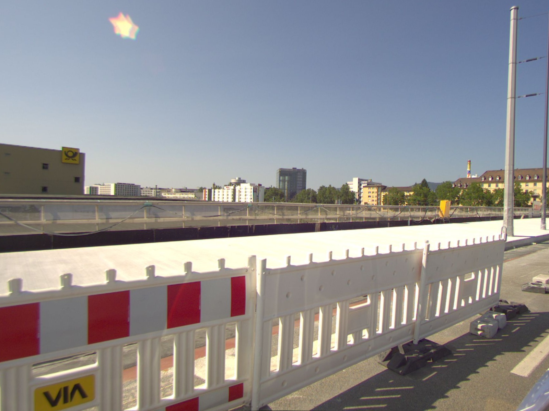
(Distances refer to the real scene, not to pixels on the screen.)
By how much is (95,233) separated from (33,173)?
3241 inches

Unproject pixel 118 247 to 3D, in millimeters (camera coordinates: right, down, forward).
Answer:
(-3831, 992, 8526)

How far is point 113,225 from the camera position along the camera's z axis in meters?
9.41

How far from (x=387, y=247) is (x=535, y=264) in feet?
11.8

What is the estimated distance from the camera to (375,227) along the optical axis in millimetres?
15896

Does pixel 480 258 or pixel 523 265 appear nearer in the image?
pixel 523 265

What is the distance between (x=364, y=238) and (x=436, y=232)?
16.8 feet

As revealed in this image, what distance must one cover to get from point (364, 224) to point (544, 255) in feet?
24.8

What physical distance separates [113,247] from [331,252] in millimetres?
5342

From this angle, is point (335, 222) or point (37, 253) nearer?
point (37, 253)

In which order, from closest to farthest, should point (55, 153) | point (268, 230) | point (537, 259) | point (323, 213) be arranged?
point (537, 259) < point (268, 230) < point (323, 213) < point (55, 153)

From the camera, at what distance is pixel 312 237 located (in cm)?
1145

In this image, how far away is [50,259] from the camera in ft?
22.6

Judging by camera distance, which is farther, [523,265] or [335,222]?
[335,222]

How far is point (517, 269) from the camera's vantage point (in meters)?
7.77

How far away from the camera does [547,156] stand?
18.7 meters

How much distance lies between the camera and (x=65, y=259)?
697 centimetres

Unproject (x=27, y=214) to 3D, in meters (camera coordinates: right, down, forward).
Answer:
(-5.83, 0.21, 8.27)

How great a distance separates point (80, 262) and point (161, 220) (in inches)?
143

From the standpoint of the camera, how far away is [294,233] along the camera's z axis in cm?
1366

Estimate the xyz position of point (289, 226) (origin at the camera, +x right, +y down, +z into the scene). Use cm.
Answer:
(60, 81, 1349)

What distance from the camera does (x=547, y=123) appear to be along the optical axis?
61.2ft

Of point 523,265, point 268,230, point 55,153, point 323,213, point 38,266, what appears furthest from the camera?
point 55,153
